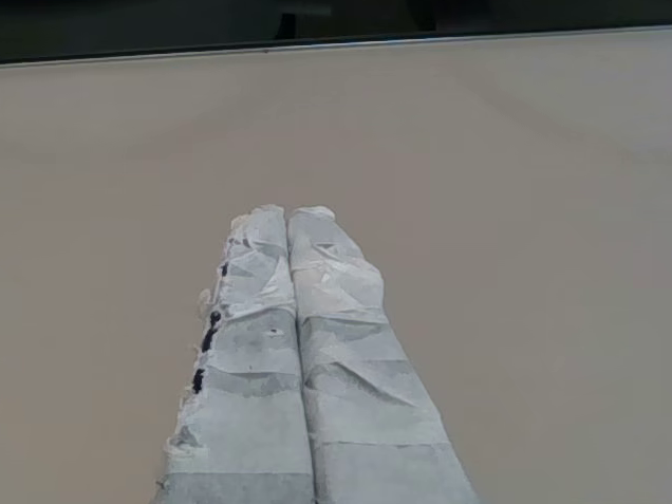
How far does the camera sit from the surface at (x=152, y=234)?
Estimated at 12.0 in.

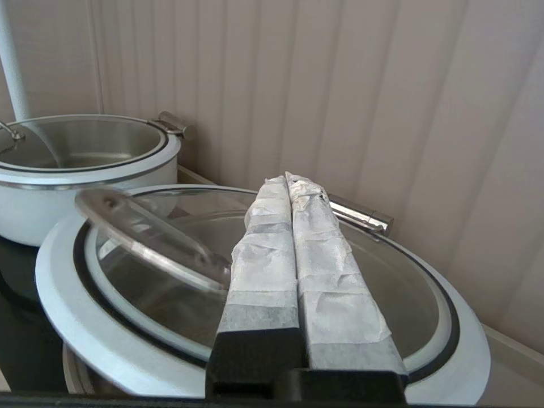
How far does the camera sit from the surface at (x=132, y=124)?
Estimated at 27.9 in.

